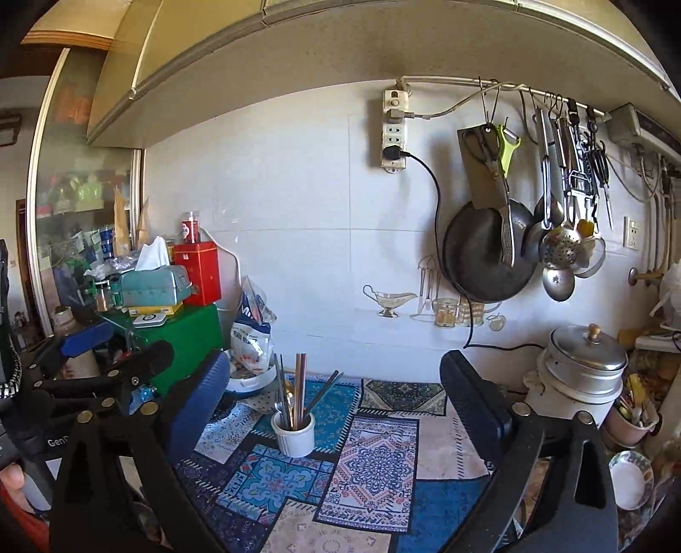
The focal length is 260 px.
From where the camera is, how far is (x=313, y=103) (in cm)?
56.4

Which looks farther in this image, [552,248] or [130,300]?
[130,300]

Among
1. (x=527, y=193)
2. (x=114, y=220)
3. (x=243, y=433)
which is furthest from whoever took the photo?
(x=114, y=220)

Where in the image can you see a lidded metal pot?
(583, 366)

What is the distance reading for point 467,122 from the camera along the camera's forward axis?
18.24 inches

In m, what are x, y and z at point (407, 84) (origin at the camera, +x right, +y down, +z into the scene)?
(0.173, -0.460, 0.470)

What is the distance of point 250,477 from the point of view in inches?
16.21

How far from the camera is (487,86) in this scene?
357 mm

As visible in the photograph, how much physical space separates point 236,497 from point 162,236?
889mm

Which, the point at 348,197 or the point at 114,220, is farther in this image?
the point at 114,220

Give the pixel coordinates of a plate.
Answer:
(630, 480)

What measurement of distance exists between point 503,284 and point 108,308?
1.13 metres

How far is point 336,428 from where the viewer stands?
579 millimetres

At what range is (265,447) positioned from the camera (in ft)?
1.67

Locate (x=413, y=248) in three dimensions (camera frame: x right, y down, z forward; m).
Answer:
(0.186, -0.075, 0.583)

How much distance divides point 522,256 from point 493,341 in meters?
0.24

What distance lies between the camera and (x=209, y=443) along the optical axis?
49.2cm

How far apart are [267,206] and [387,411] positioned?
0.64m

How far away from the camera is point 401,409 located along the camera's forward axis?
0.64 meters

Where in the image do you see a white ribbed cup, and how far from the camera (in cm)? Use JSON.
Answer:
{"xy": [293, 438], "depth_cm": 45.8}
